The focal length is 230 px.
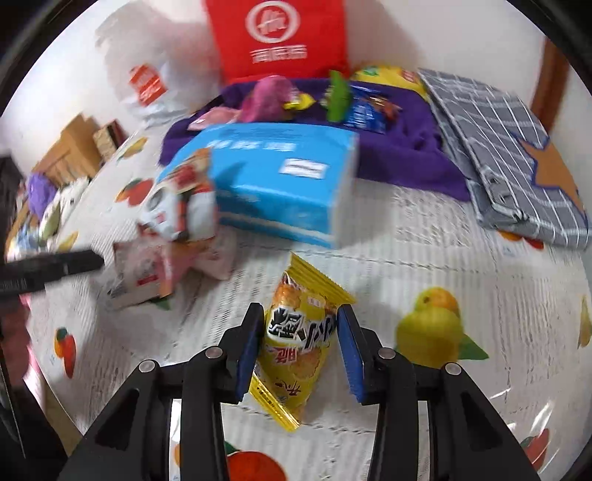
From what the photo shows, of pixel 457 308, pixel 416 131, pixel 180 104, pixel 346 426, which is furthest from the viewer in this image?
pixel 180 104

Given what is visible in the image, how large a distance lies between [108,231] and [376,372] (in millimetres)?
324

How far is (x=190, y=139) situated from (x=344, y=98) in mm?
196

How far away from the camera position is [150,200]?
113 mm

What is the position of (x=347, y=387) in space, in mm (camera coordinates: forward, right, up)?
(116, 28, -81)

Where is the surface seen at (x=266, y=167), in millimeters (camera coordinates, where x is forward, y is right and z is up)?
(141, -22, 54)

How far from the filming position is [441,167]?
0.559 feet

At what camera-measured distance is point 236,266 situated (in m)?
0.171

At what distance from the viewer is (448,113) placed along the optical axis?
0.623ft

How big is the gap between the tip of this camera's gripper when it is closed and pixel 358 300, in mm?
43

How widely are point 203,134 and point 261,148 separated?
0.077 metres

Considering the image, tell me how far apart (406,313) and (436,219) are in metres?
0.092

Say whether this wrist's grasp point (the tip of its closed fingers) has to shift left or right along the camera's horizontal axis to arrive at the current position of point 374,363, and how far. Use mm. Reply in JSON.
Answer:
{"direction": "right", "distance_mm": 25}

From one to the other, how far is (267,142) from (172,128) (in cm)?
21.2

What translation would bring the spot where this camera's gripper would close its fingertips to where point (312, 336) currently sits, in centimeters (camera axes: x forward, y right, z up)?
(-2.9, 0.4, -0.3)

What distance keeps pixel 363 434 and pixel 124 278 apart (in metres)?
0.219

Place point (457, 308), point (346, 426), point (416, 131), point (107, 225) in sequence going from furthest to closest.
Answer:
point (107, 225), point (416, 131), point (457, 308), point (346, 426)

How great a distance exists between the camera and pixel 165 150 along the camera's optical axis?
0.247 meters

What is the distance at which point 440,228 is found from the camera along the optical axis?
0.552ft

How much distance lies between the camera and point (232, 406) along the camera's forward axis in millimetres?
115

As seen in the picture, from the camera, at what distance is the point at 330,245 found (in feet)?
0.536

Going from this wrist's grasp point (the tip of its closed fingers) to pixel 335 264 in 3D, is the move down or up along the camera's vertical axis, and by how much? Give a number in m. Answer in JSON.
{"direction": "up", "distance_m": 0.026}

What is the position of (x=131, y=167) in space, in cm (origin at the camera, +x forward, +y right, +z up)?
(29.6, -29.2, 14.5)

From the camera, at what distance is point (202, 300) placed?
15.8cm

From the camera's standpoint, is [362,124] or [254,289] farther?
[362,124]

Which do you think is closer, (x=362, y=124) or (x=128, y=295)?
(x=128, y=295)

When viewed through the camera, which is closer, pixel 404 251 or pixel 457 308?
pixel 457 308
